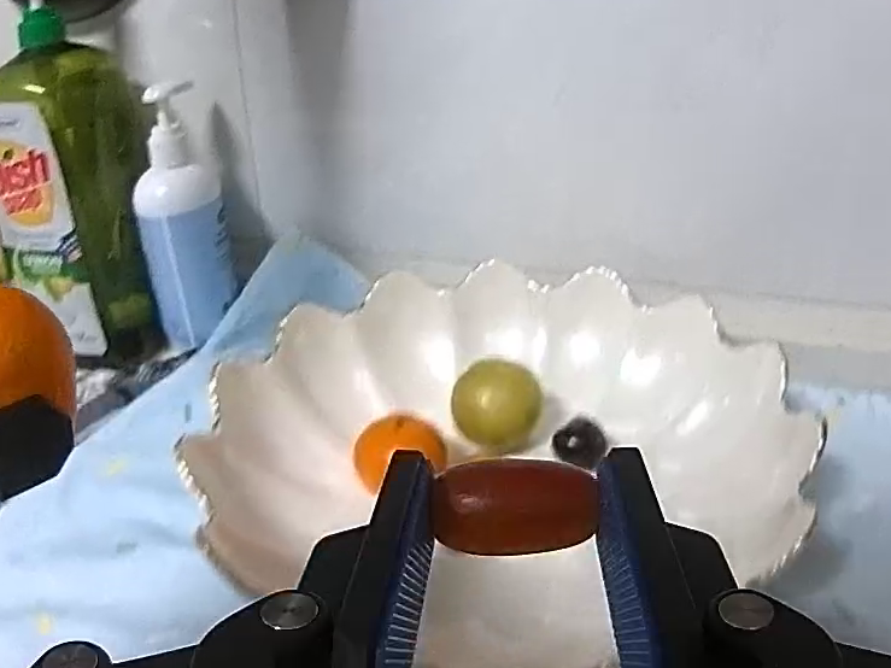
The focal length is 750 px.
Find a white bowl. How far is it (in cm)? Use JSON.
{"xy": [514, 628], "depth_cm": 28.0}
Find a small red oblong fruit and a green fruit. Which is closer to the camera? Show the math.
Small red oblong fruit: pixel (493, 503), depth ≈ 11.4 cm
Green fruit: pixel (493, 399), depth ≈ 36.7 cm
Depths: 11.4 < 36.7
Closer to the camera: small red oblong fruit
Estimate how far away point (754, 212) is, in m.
0.41
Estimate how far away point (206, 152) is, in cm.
49.2
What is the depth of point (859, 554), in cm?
30.8
